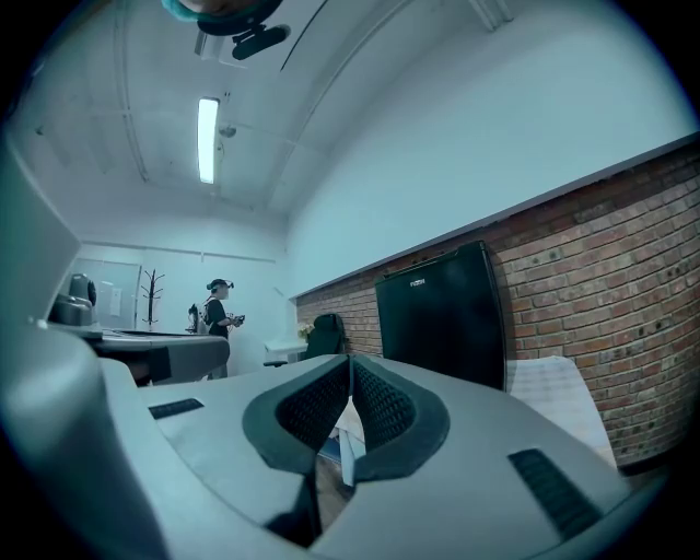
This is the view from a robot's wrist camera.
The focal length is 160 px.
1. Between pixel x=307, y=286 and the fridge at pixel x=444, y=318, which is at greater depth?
pixel x=307, y=286
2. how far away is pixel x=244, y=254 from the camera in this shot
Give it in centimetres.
255.3 centimetres
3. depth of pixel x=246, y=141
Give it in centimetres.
153.9 centimetres
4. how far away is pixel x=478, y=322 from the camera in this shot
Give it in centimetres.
34.8 centimetres
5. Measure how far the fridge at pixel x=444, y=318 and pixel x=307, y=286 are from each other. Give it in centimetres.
186.4 centimetres
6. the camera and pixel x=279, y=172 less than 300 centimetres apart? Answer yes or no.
yes
